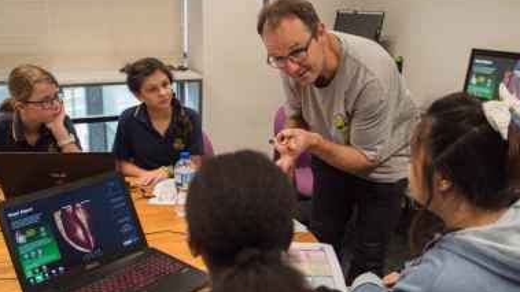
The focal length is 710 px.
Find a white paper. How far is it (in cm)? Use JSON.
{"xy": [317, 265], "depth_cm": 171.4}
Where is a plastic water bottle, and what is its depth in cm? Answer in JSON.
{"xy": [183, 180], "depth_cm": 218.0}
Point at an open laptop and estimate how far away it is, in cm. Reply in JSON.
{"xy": [89, 255], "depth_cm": 163.8}
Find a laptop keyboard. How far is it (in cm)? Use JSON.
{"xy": [115, 285], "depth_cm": 159.4}
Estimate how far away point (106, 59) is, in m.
3.57
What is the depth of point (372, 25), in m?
3.49
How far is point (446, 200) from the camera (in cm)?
151.2
